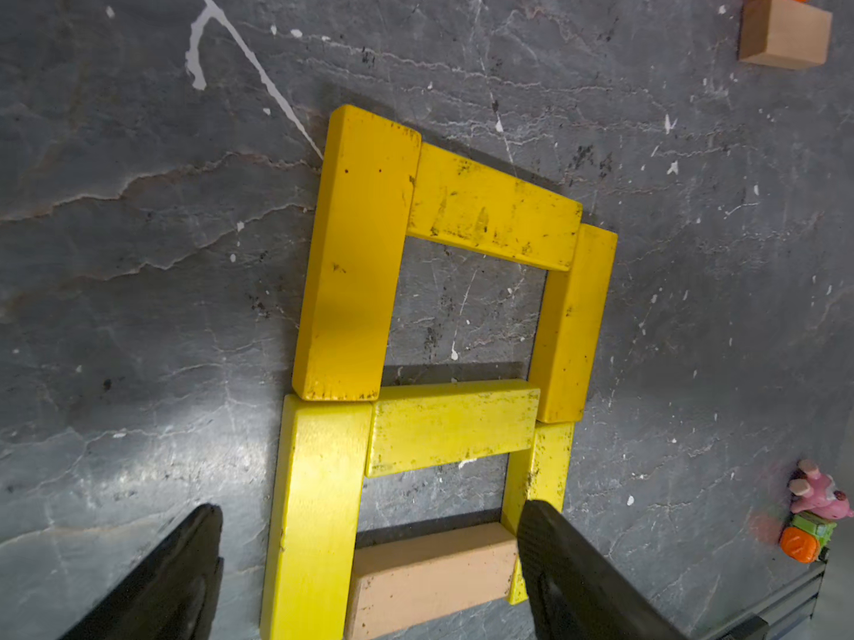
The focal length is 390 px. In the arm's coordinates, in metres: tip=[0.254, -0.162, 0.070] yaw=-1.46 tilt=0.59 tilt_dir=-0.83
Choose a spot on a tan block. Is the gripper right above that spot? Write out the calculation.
Tan block: at (427, 578)
Going straight down, the gripper lands at: (310, 451)
Offset right in the image ≈ 0.054 m
Offset up in the image ≈ -0.070 m
Image right, in the arm's axes = (cos(yaw), sin(yaw)) = (cos(-1.46), sin(-1.46)) = (0.111, -0.994)
Image up, in the arm's axes = (-sin(yaw), cos(yaw)) = (0.994, 0.111)
Move = offset right × image right + offset up × image up = 0.054 × (0.111, -0.994) + (-0.070) × (0.994, 0.111) = (-0.064, -0.061) m
New position = tip + move = (0.254, -0.162) + (-0.064, -0.061) = (0.190, -0.223) m
Length of the move = √((-0.064)² + (-0.061)²) = 0.088 m
Lined up (within 0.02 m)? 0.088 ≥ 0.02, so no
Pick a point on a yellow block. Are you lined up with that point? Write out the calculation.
Yellow block: at (368, 179)
Going straight down, the gripper lands at: (310, 451)
Offset right in the image ≈ 0.019 m
Offset up in the image ≈ 0.084 m
Image right, in the arm's axes = (cos(yaw), sin(yaw)) = (cos(-1.46), sin(-1.46)) = (0.111, -0.994)
Image up, in the arm's axes = (-sin(yaw), cos(yaw)) = (0.994, 0.111)
Move = offset right × image right + offset up × image up = 0.019 × (0.111, -0.994) + 0.084 × (0.994, 0.111) = (0.086, -0.010) m
New position = tip + move = (0.254, -0.162) + (0.086, -0.010) = (0.340, -0.172) m
Length of the move = √(0.086² + (-0.010)²) = 0.087 m
Lined up (within 0.02 m)? 0.087 ≥ 0.02, so no
